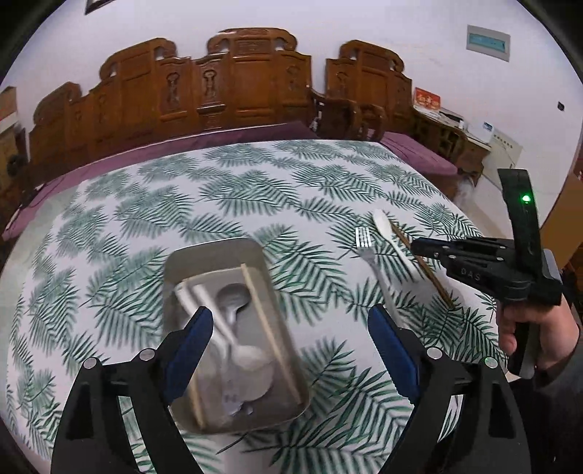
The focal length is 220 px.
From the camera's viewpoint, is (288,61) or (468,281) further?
(288,61)

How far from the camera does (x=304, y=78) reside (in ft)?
3.501

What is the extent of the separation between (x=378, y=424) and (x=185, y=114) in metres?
1.433

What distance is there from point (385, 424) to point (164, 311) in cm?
26.2

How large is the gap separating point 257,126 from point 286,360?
1229mm

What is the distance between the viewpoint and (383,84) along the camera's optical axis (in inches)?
45.25

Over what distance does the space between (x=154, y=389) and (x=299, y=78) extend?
57.58 inches

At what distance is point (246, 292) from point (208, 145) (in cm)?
91.9

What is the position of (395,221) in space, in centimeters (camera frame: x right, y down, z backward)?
(20.7, -5.2, -40.8)

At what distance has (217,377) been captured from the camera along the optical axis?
0.655ft

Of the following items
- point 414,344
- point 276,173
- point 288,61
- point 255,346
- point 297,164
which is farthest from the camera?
point 288,61

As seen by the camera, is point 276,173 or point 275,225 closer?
point 275,225

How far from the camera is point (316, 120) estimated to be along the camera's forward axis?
111.3 centimetres

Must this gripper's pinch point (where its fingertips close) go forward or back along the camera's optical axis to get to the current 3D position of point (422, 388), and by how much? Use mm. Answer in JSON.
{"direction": "back", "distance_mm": 74}

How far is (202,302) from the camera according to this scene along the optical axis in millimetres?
240

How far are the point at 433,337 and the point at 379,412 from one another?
0.419ft

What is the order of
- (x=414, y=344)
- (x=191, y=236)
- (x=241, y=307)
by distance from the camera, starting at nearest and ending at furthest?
1. (x=414, y=344)
2. (x=241, y=307)
3. (x=191, y=236)

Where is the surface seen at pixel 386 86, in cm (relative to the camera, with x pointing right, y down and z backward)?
(66.9, -112.8, -116.2)

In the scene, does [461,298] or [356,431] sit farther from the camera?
[461,298]

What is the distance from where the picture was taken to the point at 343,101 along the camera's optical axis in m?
0.777

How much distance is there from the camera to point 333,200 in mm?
437

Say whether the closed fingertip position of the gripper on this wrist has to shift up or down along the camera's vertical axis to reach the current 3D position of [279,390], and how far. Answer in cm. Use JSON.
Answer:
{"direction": "down", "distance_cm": 11.2}

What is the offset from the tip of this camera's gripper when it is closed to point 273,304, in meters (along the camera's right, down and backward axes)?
(-0.022, 0.034, -0.138)

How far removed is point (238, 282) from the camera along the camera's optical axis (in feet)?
0.943

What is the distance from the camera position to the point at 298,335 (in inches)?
9.63

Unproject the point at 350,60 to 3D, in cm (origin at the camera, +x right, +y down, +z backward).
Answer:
(38.3, -121.1, -103.5)

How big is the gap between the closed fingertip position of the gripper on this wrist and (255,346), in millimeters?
130
